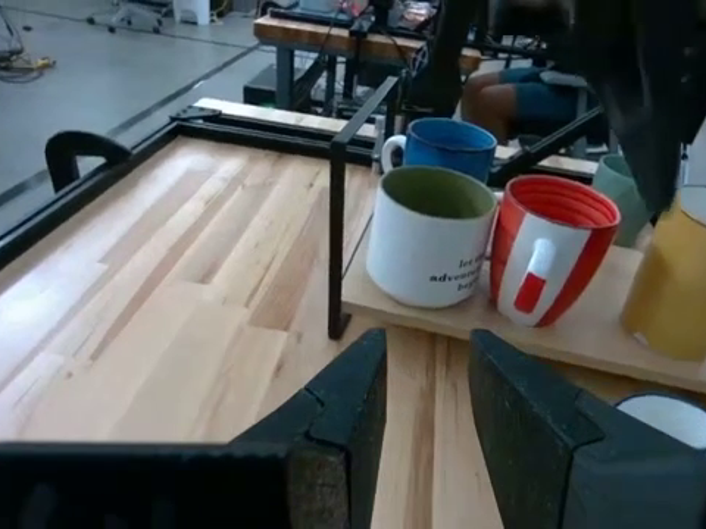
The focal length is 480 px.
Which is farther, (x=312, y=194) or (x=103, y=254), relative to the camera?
(x=312, y=194)

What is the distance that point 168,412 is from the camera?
0.352 metres

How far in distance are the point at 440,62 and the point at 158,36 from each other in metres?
4.987

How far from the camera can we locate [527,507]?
0.072 metres

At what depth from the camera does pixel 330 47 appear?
5.442 feet

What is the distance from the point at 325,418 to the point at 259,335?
366 millimetres

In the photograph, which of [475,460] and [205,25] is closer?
[475,460]

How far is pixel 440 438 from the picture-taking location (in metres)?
0.349

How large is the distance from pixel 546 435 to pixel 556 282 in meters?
0.299

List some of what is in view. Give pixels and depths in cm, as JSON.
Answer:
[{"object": "olive mug", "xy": [431, 234], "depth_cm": 34.9}, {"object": "raised board", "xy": [578, 346], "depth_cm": 37.6}]

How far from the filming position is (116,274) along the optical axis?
47.2 cm

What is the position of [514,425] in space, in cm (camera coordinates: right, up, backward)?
(2.7, -2.7, -7.6)

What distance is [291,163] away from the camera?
71.5 centimetres

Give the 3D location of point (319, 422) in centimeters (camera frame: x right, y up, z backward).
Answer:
(-0.4, -2.1, -6.4)

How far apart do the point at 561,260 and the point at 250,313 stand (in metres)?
0.271

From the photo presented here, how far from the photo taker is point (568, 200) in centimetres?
38.2

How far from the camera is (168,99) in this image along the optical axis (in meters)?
3.371

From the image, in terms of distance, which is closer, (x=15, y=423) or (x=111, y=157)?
(x=15, y=423)
